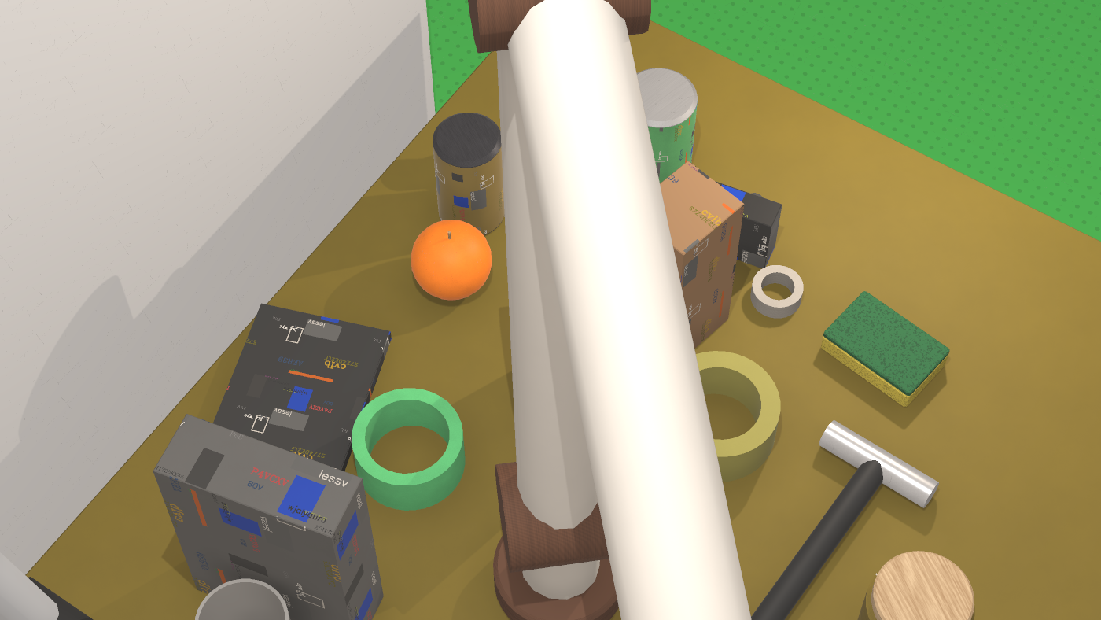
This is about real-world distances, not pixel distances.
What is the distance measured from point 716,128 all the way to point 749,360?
1.028ft

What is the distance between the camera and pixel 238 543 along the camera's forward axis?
1545 mm

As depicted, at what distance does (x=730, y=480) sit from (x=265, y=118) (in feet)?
2.28

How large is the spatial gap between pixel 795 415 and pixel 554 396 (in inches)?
18.18

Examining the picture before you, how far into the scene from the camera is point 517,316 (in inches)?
51.85

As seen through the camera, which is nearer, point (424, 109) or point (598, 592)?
point (598, 592)

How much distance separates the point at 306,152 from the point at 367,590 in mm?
737

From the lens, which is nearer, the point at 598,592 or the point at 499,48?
the point at 499,48

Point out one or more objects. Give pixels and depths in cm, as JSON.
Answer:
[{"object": "box", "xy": [270, 522], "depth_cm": 148.1}]

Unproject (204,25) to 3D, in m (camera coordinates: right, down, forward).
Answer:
(-0.343, -0.282, 1.888)

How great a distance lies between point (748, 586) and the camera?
1678 millimetres

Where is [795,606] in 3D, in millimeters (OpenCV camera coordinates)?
(215, 260, 1668)

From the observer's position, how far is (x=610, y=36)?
1.04m

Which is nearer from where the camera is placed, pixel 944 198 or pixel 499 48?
pixel 499 48

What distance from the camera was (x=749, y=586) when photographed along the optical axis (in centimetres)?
167.8

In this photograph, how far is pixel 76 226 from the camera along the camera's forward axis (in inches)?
73.33

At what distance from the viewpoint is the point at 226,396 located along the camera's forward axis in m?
1.77

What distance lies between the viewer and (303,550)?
4.929 ft
